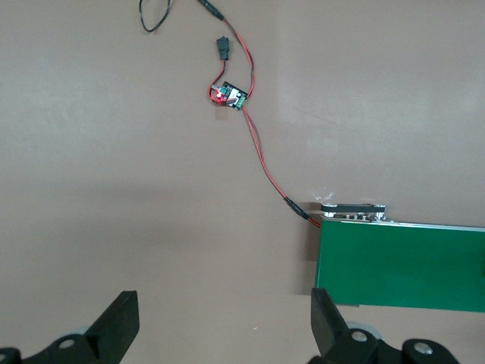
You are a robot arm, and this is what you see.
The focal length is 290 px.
Q: What's the distance to the small circuit board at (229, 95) from the camera position (m)?
A: Roughly 0.536 m.
Q: How far is the small circuit board from the tool's pointing line, up or down, in the wrist camera image (m)?
A: Up: 0.194 m.
